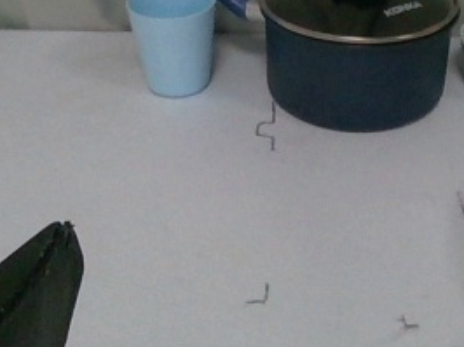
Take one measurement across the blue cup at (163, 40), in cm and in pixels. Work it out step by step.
Actual size ≈ 6.4 cm
Edges: (136, 40), (211, 40)
Size in pixels = 211 - 136 = 75 px
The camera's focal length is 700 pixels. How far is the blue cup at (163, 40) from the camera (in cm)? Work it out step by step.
Depth = focal length × actual size / size in pixels = 700 × 6.4 / 75 = 59.7 cm
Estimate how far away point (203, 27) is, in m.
0.595
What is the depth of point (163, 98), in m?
0.625
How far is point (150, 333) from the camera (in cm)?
40.4
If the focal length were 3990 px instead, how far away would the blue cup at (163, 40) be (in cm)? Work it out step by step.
Depth = focal length × actual size / size in pixels = 3990 × 6.4 / 75 = 340.5 cm
